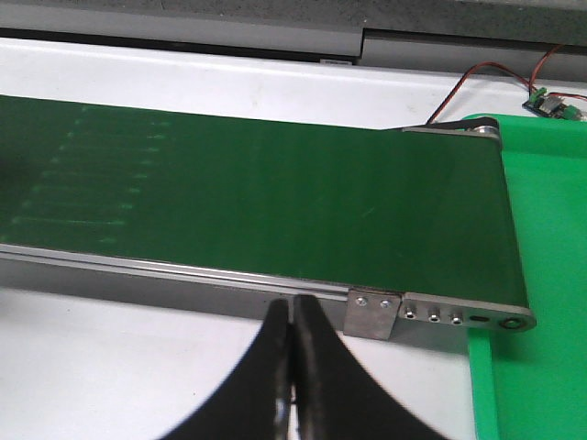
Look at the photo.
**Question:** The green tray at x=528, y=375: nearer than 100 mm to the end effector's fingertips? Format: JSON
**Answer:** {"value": false}

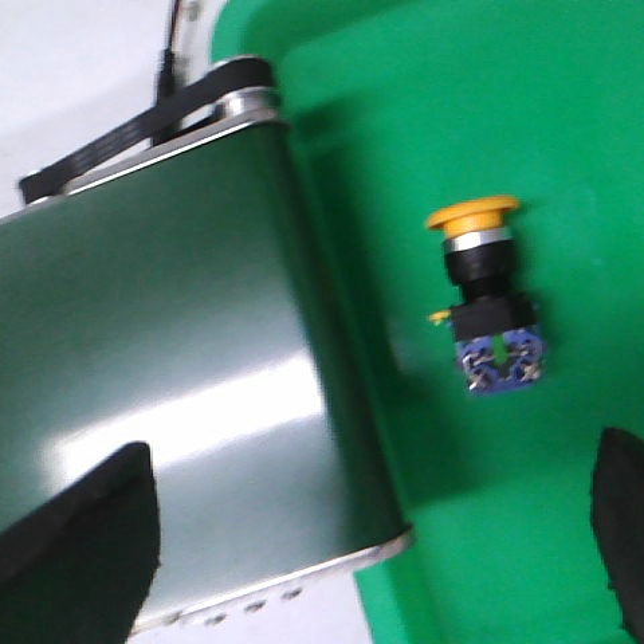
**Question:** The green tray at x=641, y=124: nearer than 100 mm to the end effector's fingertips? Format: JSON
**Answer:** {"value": false}

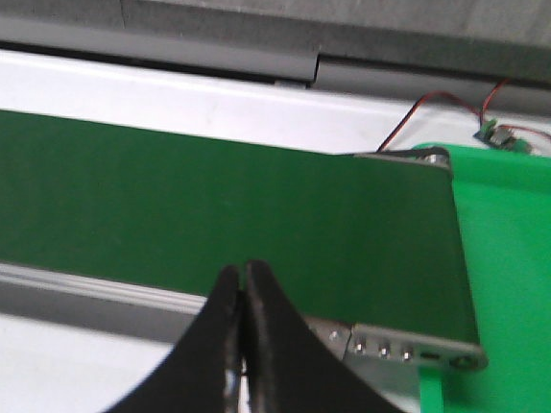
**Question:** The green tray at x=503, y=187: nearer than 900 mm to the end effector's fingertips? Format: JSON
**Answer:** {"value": true}

